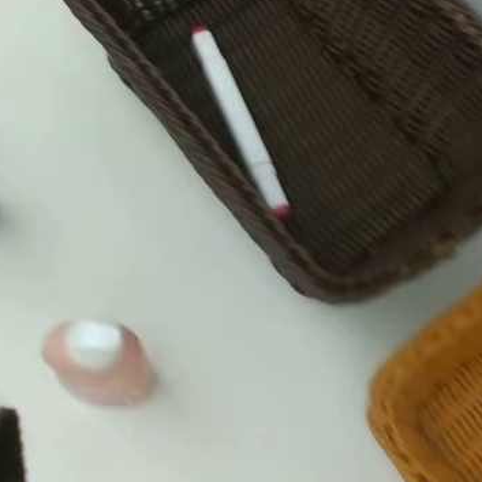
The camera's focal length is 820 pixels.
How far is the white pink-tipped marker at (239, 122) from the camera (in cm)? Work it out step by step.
True size ≈ 14.7 cm
Edges: (195, 27), (282, 216)
Size in the image = sqrt((282 - 195)^2 + (216 - 27)^2) = 208 px
Depth = focal length * true size / size in the image = 820 * 14.7 / 208 = 58.0 cm
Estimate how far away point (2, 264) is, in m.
0.513
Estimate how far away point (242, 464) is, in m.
0.492
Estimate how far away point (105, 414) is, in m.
0.491
